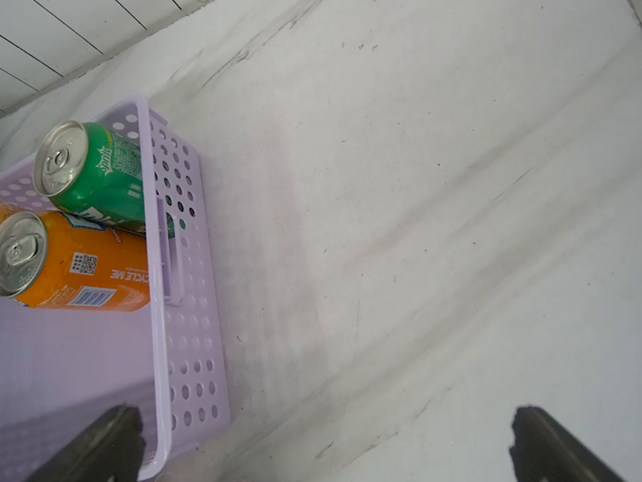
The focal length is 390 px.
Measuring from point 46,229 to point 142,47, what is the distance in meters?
0.281

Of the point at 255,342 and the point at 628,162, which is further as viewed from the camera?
the point at 255,342

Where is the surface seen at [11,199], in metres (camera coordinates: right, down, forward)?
(-0.304, -0.039, 0.382)

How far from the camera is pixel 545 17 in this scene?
0.275 m

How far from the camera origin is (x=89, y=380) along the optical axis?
370mm

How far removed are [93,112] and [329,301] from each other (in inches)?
15.09

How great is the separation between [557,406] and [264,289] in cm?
21.1

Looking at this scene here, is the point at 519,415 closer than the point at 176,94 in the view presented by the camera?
Yes

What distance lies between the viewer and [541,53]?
271 mm

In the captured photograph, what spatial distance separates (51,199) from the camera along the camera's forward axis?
27.5 cm

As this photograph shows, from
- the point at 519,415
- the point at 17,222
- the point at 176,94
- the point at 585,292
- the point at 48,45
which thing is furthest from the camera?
the point at 48,45

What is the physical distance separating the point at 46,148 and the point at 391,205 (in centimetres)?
25.9

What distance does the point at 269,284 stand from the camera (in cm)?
31.9

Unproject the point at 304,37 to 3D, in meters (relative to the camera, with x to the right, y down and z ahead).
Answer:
(-0.017, -0.185, 0.360)

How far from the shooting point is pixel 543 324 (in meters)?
0.239

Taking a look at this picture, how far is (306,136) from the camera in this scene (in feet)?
1.099

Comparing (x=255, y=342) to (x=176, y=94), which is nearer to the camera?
(x=255, y=342)

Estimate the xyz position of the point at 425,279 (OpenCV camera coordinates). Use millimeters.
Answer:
(73, 24, 271)

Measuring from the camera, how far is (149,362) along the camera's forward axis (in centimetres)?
34.8

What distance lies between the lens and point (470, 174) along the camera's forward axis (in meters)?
0.274

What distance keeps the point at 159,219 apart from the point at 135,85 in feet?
0.819

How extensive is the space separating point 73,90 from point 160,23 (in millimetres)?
139

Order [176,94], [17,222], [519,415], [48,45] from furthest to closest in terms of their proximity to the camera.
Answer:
[48,45]
[176,94]
[17,222]
[519,415]
